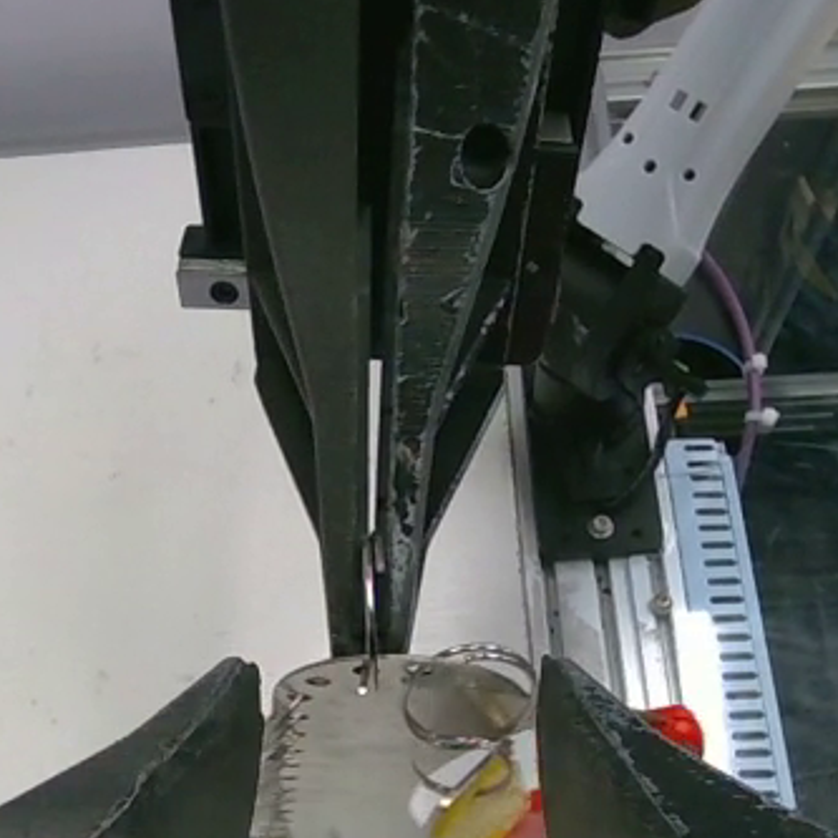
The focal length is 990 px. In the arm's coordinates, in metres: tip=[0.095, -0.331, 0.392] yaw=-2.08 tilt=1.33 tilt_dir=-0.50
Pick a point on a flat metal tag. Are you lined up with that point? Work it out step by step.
Flat metal tag: pixel (330, 771)
Spot straight below the gripper: (410, 715)
Error right in the picture ≈ -0.014 m
Error up in the picture ≈ -0.007 m
Picture right, in the arm's axes = (cos(yaw), sin(yaw)) = (cos(-2.08), sin(-2.08)) = (-0.487, -0.873)
Picture up, in the arm's axes = (-sin(yaw), cos(yaw)) = (0.873, -0.487)
Move = error right * picture right + error up * picture up = -0.014 * (-0.487, -0.873) + (-0.007) * (0.873, -0.487) = (0.001, 0.016) m
Goal = tip + move = (0.095, -0.331) + (0.001, 0.016) = (0.096, -0.315) m
Length of the move = sqrt(0.001^2 + 0.016^2) = 0.016 m
Lined up (within 0.02 m)? 0.016 < 0.02, so yes
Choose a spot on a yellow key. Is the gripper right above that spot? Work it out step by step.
Yellow key: pixel (471, 821)
Spot straight below the gripper: (410, 715)
Error right in the picture ≈ 0.010 m
Error up in the picture ≈ -0.014 m
Picture right, in the arm's axes = (cos(yaw), sin(yaw)) = (cos(-2.08), sin(-2.08)) = (-0.487, -0.873)
Picture up, in the arm's axes = (-sin(yaw), cos(yaw)) = (0.873, -0.487)
Move = error right * picture right + error up * picture up = 0.010 * (-0.487, -0.873) + (-0.014) * (0.873, -0.487) = (-0.017, -0.002) m
Goal = tip + move = (0.095, -0.331) + (-0.017, -0.002) = (0.078, -0.333) m
Length of the move = sqrt((-0.017)^2 + (-0.002)^2) = 0.017 m
Lined up (within 0.02 m)? 0.017 < 0.02, so yes
